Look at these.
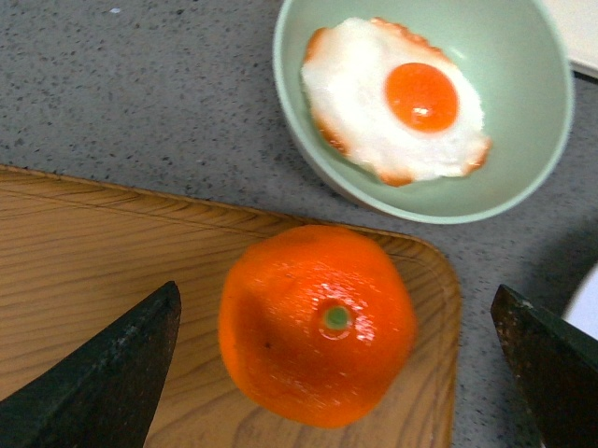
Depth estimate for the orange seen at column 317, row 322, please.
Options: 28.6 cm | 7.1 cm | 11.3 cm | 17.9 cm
11.3 cm
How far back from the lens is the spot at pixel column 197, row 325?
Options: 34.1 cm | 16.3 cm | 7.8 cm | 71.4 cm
16.3 cm
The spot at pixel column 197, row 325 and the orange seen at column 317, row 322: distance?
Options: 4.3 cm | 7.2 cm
7.2 cm
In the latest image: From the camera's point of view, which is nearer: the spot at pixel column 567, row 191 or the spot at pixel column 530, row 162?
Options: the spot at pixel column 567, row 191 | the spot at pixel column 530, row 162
the spot at pixel column 530, row 162
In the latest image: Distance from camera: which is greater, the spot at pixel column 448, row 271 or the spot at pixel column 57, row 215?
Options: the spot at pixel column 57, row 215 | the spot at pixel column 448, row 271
the spot at pixel column 448, row 271
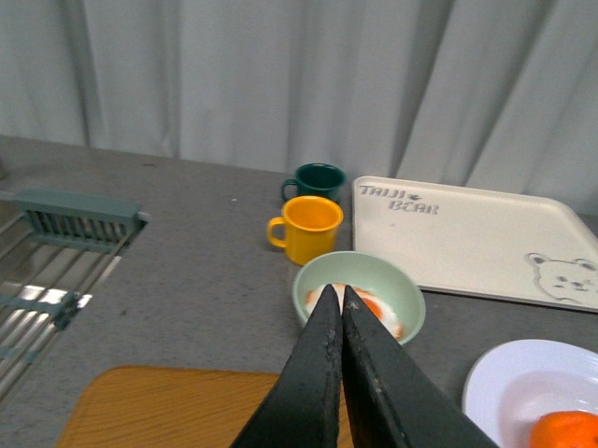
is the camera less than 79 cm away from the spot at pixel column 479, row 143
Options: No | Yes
Yes
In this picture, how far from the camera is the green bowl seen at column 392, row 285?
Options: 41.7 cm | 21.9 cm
41.7 cm
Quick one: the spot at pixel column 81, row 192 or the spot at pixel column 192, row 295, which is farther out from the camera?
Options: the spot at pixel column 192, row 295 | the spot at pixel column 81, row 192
the spot at pixel column 81, row 192
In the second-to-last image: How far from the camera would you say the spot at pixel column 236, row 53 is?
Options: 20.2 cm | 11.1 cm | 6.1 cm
20.2 cm
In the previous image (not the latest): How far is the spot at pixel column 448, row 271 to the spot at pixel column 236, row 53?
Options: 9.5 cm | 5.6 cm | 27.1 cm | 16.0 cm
16.0 cm
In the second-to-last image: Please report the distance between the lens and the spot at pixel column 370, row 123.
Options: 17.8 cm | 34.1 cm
17.8 cm
